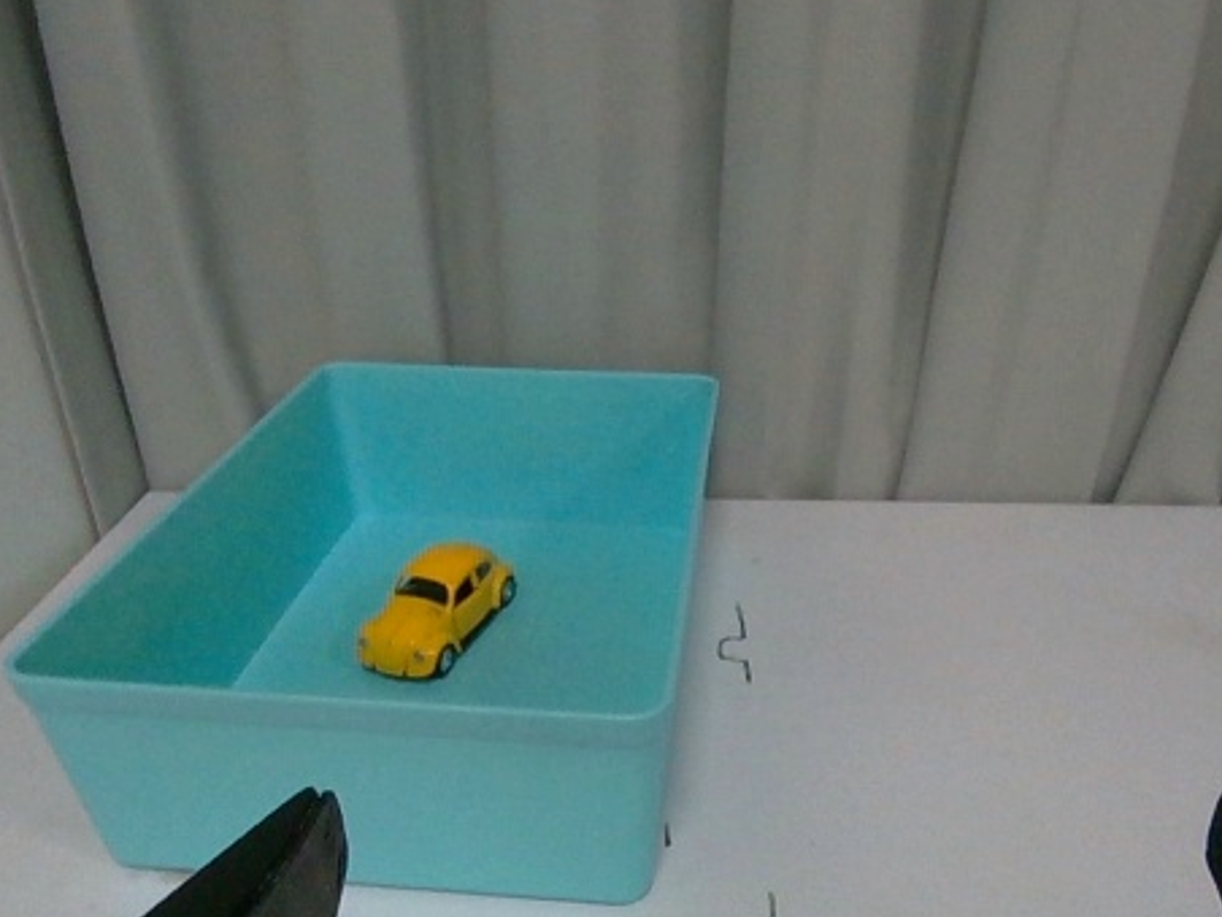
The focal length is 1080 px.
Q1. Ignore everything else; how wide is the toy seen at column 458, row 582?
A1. 0.046 m

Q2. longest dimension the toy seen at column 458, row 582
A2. 0.081 m

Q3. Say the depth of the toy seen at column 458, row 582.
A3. 0.524 m

